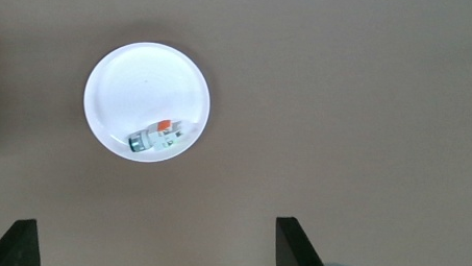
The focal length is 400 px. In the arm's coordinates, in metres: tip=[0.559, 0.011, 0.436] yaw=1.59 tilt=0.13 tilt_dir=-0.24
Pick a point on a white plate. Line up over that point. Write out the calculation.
White plate: at (145, 83)
Going straight down, the gripper lands at: (182, 47)
Gap right in the image ≈ -0.056 m
Gap up in the image ≈ -0.053 m
Image right, in the arm's axes = (cos(yaw), sin(yaw)) = (cos(1.59), sin(1.59)) = (-0.019, 1.000)
Image up, in the arm's axes = (-sin(yaw), cos(yaw)) = (-1.000, -0.019)
Move = gap right * image right + gap up * image up = -0.056 * (-0.019, 1.000) + (-0.053) * (-1.000, -0.019) = (0.054, -0.055) m
Target = tip + move = (0.559, 0.011) + (0.054, -0.055) = (0.613, -0.044) m
Distance to move = sqrt(0.054^2 + (-0.055)^2) = 0.077 m
Already lined up (within 0.02 m)? 0.077 >= 0.02, so no
